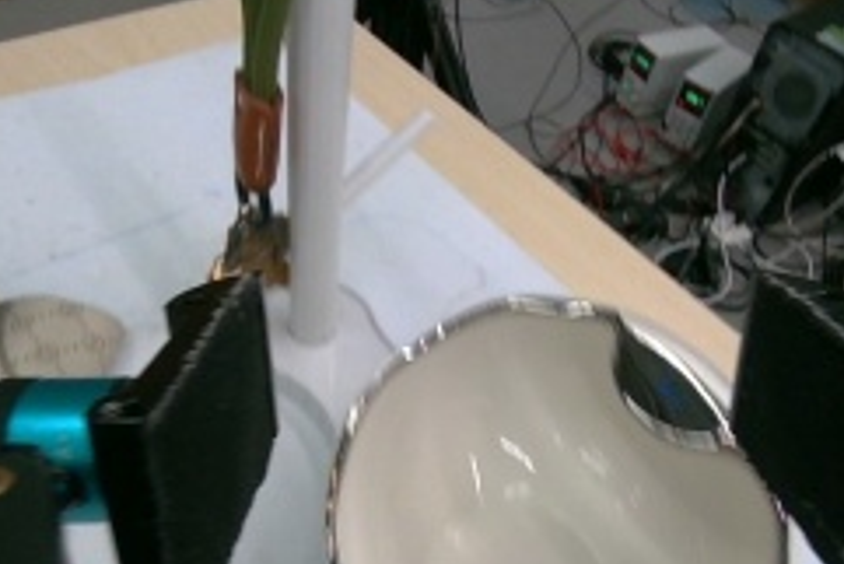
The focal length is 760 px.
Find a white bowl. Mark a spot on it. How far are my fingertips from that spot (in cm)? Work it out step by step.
Where the fingertips would meet: at (504, 411), depth ≈ 11.2 cm
White bowl: at (555, 530), depth ≈ 26.6 cm
Ahead = object depth - fingertip depth = 26.6 - 11.2 = 15.4 cm
Right of the fingertips ≈ 3.0 cm
Down from the fingertips ≈ 5.1 cm
Total distance = sqrt(ahead^2 + right^2 + down^2) = sqrt(15.4^2 + 3.0^2 + 5.1^2) = 16.5 cm
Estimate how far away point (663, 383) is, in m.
0.203
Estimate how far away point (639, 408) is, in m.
0.206
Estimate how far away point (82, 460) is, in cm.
7.7
